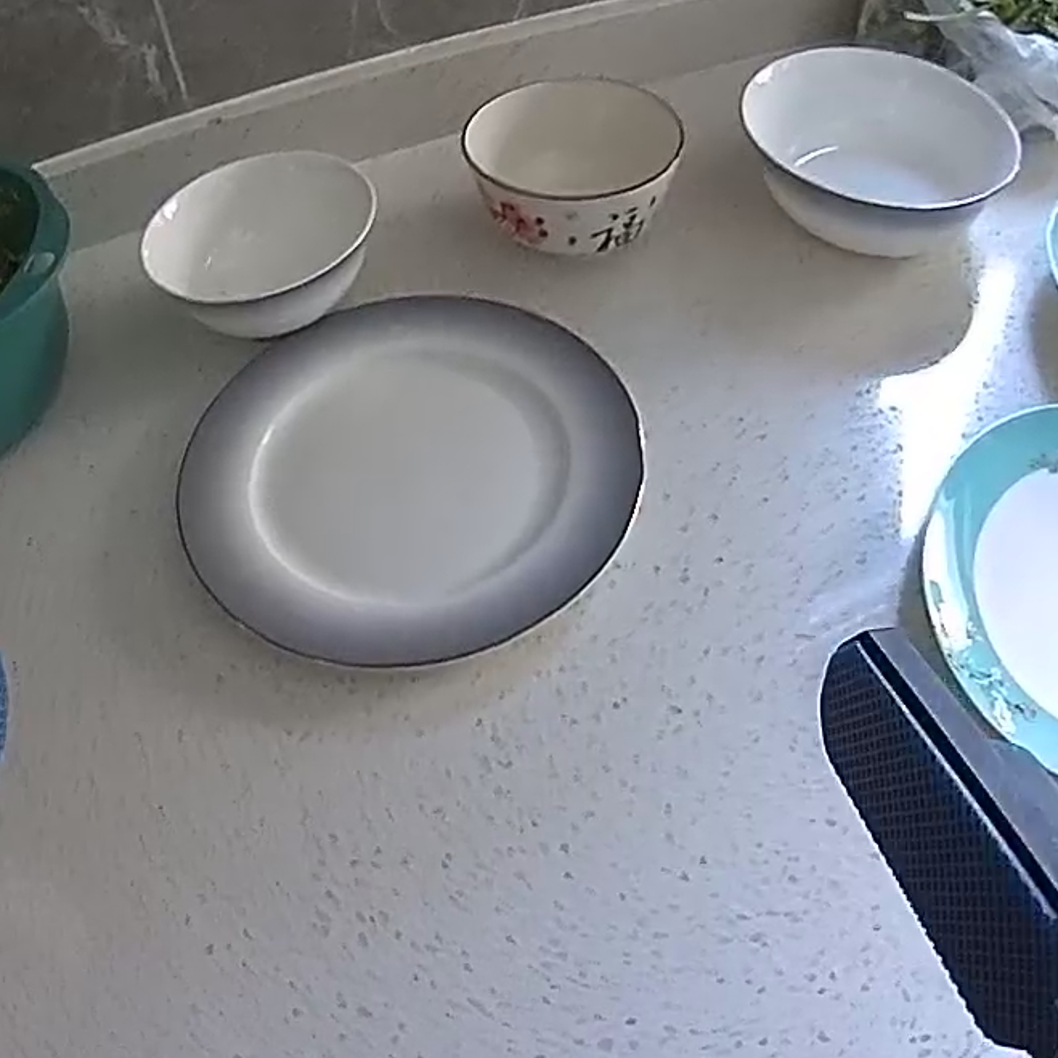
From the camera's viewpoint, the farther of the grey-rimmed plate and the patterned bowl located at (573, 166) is the patterned bowl.
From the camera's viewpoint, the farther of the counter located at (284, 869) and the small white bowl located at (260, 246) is the small white bowl.
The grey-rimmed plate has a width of 19.6 cm.
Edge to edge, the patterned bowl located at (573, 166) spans 11.2 cm.
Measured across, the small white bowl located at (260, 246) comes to 11.2 cm.
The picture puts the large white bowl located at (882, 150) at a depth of 52.4 cm.
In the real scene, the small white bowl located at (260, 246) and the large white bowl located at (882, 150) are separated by 35.9 cm, point to point.
